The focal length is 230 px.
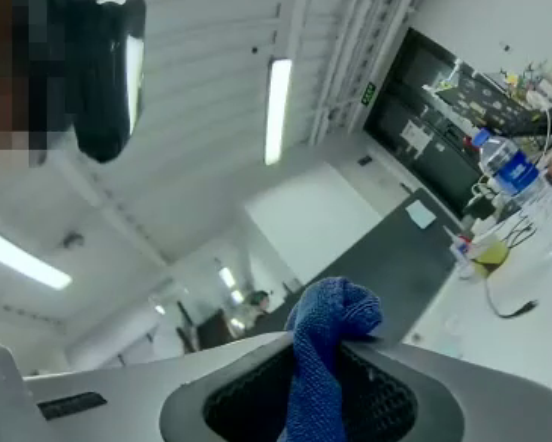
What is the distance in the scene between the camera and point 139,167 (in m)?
2.017

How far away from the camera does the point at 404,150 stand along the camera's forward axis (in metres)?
3.151

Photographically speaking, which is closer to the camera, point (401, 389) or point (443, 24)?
point (401, 389)

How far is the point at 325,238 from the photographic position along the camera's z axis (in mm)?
2557

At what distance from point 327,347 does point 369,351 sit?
1.8 centimetres

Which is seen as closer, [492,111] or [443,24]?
[492,111]

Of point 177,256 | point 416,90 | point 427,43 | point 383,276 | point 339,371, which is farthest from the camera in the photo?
point 177,256

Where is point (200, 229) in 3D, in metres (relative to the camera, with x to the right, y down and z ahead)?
(-1.127, 0.123, 3.396)

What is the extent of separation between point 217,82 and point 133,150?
3.032ft

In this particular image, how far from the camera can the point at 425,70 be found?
223.4 cm

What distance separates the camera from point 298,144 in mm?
3228

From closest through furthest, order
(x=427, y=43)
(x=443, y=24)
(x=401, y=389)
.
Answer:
1. (x=401, y=389)
2. (x=443, y=24)
3. (x=427, y=43)

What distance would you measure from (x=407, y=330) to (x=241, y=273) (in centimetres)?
424.4

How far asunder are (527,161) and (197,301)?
4.840 metres

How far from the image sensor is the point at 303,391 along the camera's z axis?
79 millimetres

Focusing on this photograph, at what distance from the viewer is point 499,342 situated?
7.22 inches

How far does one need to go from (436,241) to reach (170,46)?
1951 millimetres

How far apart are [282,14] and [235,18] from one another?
0.403 m

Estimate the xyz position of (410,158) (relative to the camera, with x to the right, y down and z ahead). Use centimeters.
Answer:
(209.5, -100.6, 313.0)

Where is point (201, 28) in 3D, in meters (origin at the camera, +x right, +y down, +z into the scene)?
(-0.589, -1.375, 1.360)

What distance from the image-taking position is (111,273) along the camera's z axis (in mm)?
2781

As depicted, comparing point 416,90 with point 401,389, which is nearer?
point 401,389

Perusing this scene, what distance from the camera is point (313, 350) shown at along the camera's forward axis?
8.5 cm
